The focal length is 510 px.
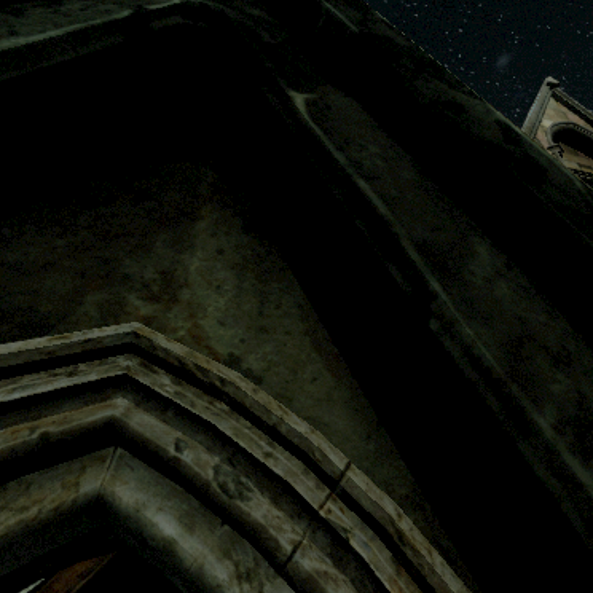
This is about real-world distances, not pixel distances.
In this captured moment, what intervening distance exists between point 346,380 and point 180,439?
380 mm

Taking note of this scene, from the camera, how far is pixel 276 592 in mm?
1030

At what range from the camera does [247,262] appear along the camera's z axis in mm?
1417

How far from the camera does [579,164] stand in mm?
12293

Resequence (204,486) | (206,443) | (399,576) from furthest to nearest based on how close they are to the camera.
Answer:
(206,443), (204,486), (399,576)

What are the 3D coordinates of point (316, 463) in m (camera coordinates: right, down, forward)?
(0.04, 0.34, 1.04)

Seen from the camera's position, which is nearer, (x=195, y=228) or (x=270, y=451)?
(x=270, y=451)

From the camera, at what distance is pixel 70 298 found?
1.23 meters

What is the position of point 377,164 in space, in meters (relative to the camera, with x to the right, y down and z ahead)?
(0.19, -0.31, 1.17)

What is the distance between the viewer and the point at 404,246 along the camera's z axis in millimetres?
981

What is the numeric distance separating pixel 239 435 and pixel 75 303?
0.48m

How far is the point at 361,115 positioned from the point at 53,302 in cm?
89

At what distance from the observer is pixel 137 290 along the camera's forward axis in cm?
128

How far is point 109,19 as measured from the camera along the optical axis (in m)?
1.39

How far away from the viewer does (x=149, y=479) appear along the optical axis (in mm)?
1153

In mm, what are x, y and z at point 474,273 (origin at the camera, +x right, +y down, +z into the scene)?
(353, -45, 969)

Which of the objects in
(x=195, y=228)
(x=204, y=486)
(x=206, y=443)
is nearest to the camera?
(x=204, y=486)

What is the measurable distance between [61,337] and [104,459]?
0.92 feet

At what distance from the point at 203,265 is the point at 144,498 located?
0.57 meters

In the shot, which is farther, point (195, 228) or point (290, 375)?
point (195, 228)

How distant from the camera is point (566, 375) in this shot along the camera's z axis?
826 mm

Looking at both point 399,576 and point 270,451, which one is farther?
point 270,451

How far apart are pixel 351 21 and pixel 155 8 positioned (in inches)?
21.7
